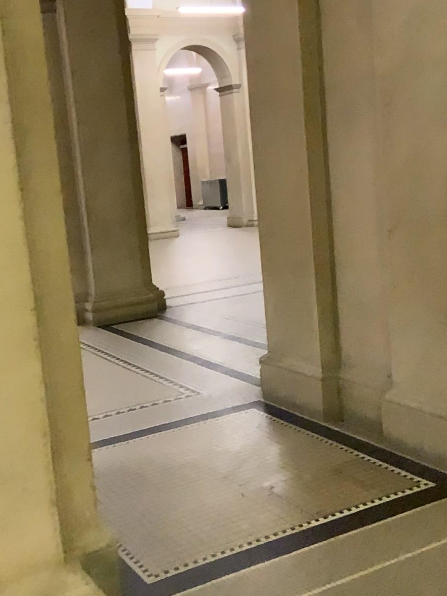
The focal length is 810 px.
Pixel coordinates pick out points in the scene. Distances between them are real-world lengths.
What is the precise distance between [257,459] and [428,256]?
126cm

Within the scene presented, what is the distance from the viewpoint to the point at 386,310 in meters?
4.00

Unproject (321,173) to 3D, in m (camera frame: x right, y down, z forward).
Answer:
(0.52, -0.67, 4.32)

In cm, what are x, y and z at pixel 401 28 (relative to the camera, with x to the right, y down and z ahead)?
(78, -118, 353)

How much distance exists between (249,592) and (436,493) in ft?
3.45

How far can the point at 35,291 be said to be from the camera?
91.1 inches

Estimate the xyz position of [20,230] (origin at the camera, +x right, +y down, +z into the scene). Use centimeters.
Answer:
(-58, -19, 229)

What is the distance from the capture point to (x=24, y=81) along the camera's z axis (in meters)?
2.40

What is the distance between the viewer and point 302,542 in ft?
9.98

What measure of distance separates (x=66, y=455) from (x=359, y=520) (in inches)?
50.3

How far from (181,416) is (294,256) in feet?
3.65

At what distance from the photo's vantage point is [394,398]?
13.1ft

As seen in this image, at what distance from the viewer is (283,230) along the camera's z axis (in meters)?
4.43

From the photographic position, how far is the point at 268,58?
4.41m

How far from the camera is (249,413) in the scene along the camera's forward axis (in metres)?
4.64

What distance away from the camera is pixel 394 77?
3644mm
